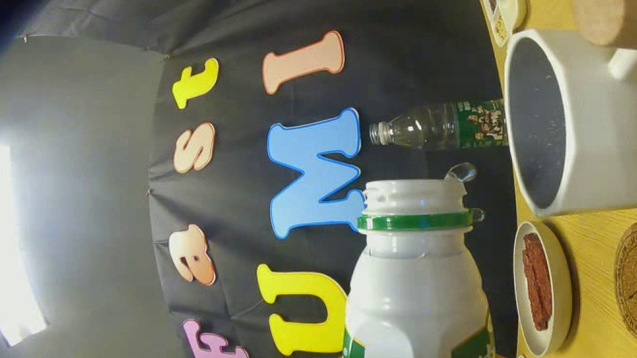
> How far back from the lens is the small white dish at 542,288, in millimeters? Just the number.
273
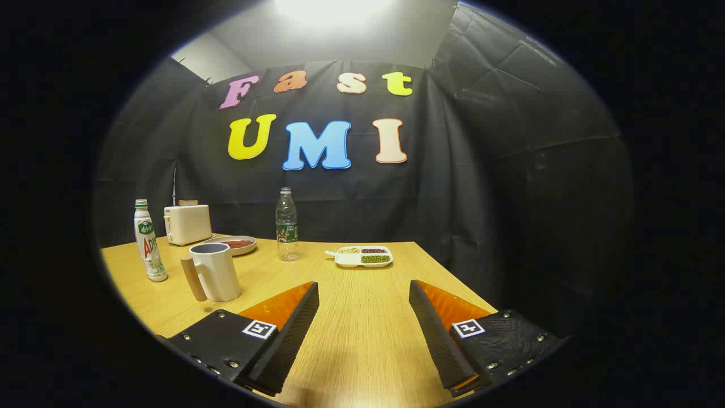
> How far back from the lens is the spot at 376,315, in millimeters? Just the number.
227
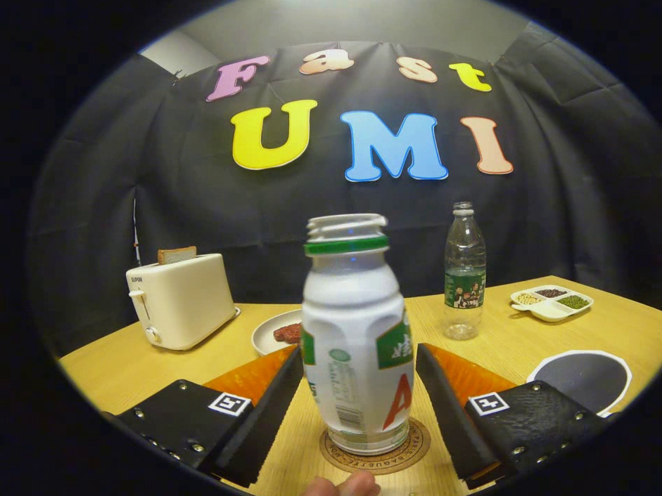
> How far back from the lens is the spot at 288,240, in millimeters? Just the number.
701
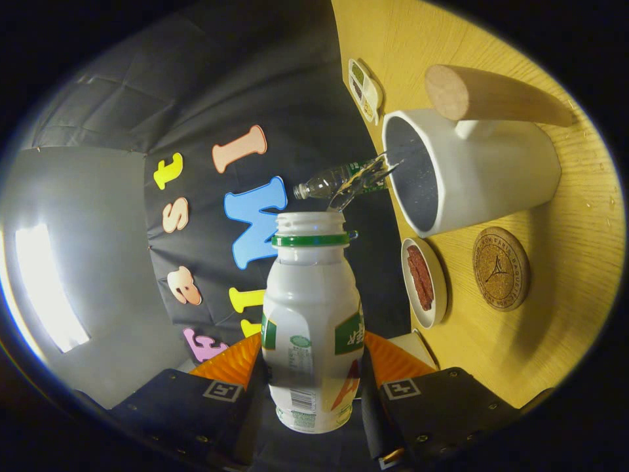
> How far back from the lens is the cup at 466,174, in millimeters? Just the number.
65
